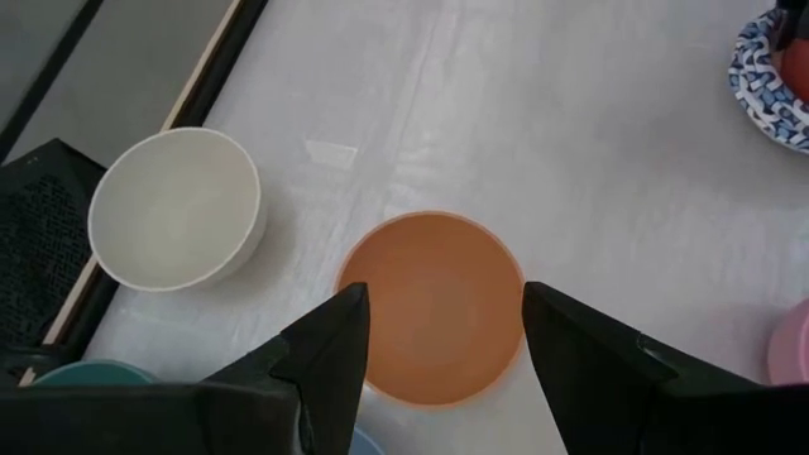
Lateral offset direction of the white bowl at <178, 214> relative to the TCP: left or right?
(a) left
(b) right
a

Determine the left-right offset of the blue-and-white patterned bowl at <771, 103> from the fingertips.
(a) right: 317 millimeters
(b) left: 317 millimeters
a

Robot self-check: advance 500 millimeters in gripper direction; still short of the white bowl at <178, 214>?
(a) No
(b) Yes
a

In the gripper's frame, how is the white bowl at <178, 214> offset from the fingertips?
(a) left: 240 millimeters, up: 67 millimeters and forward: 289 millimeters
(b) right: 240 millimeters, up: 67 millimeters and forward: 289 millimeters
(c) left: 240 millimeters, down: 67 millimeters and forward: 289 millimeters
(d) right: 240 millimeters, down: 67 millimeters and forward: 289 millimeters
c

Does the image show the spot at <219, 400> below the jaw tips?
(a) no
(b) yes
b

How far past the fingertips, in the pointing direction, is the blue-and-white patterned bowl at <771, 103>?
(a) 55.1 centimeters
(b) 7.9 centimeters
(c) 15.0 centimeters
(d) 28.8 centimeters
d

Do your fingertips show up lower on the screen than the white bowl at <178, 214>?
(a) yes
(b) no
a

